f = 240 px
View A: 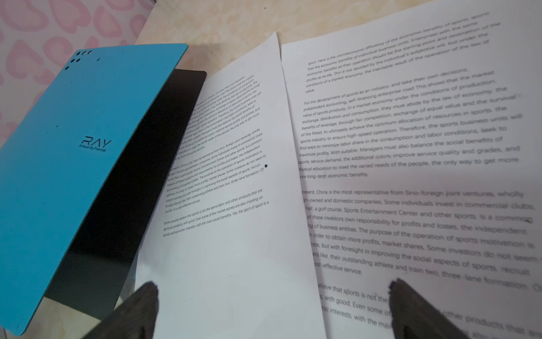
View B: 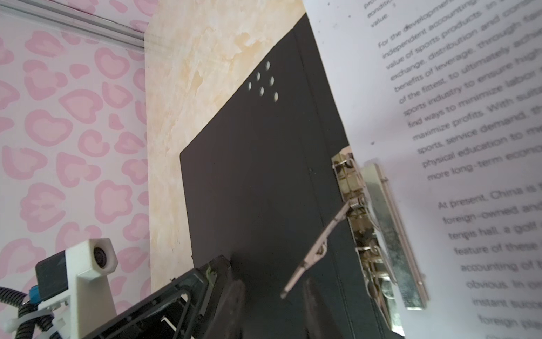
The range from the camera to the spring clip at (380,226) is 13.2 centimetres.
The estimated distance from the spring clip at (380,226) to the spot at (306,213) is 5.3 centimetres.
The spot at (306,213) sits 17.3 centimetres from the camera.
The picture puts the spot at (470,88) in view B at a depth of 10.1 centimetres.
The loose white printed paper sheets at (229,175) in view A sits 24.7 centimetres from the camera.
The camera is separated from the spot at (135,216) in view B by 56.8 centimetres.
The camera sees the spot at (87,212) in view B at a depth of 51.0 centimetres.
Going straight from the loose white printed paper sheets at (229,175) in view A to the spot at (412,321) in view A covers 19.5 centimetres.
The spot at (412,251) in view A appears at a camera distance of 14.8 centimetres.
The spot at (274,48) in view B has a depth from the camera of 20.1 centimetres.
